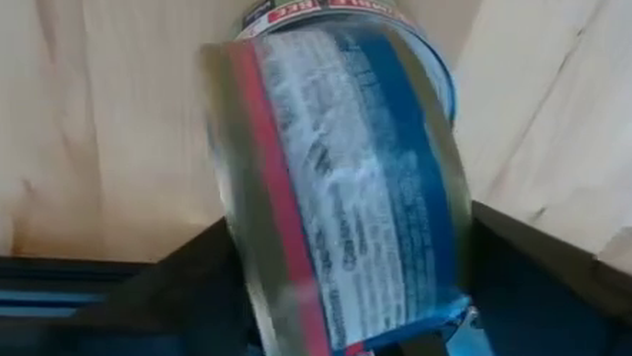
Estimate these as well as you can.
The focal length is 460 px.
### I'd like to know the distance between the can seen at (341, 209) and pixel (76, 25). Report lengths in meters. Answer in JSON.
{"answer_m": 0.132}

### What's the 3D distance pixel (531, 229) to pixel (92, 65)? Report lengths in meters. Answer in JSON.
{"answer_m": 0.155}

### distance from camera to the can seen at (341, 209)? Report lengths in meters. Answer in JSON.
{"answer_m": 0.079}

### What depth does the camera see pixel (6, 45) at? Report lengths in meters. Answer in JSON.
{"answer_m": 0.160}

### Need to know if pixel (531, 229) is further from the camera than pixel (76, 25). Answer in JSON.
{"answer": false}

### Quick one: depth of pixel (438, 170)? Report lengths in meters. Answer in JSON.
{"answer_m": 0.083}

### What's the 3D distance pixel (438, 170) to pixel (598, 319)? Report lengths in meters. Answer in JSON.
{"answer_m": 0.033}

